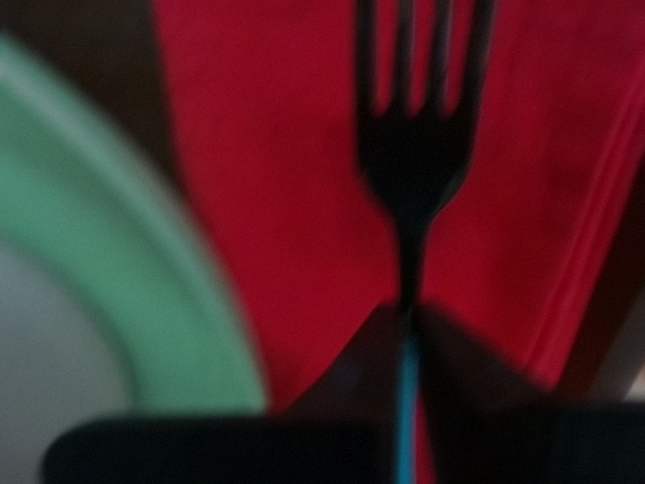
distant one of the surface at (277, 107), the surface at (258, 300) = surface at (258, 300)
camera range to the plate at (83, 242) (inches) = 6.0
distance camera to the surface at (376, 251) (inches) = 5.1
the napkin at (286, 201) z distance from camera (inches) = 5.1
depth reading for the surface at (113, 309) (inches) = 6.5
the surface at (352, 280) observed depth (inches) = 5.4
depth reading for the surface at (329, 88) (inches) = 4.3
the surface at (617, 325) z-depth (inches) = 4.3
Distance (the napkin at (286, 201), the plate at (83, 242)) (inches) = 2.9
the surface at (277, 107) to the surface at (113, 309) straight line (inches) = 3.9
